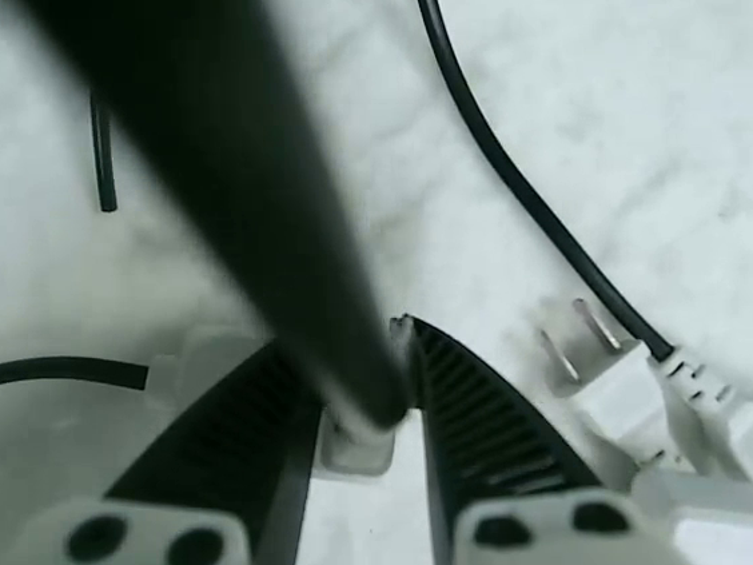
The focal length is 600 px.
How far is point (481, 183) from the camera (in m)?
0.153
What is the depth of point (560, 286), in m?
0.151
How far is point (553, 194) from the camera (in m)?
0.155
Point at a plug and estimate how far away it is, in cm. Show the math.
Pixel: (618, 397)
Edge pixels: (577, 300), (646, 466)
Apparent size = √((646 − 577)² + (466 − 300)²) = 180 px
Real size ≈ 4.1 cm
Distance = focal length × real size ÷ apparent size = 600 × 4.1 ÷ 180 = 13.7 cm
